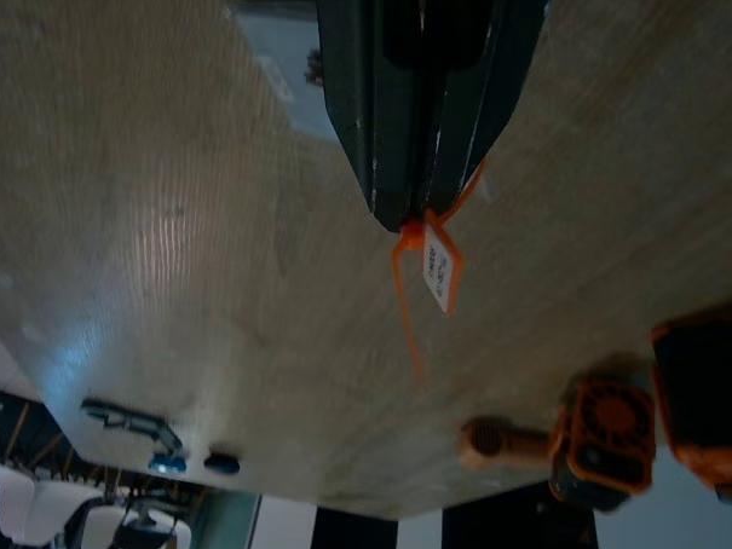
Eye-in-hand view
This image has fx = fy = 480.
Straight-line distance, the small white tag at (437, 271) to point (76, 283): 34.9 cm.
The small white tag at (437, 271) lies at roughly 9.2 cm from the camera.
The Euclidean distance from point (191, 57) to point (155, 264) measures 16.7 cm.
